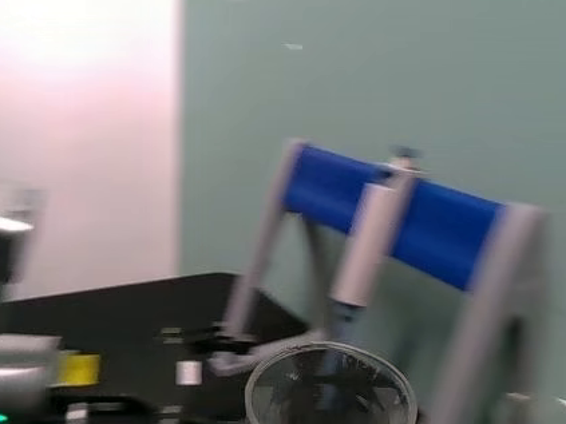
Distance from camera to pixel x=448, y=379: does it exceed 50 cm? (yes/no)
no
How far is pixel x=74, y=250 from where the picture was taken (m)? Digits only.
1.046
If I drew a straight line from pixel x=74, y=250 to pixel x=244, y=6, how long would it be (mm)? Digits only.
572
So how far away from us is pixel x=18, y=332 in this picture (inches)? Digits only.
26.2
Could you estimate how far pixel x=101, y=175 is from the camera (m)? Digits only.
1.032
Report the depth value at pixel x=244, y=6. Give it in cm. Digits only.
82.2
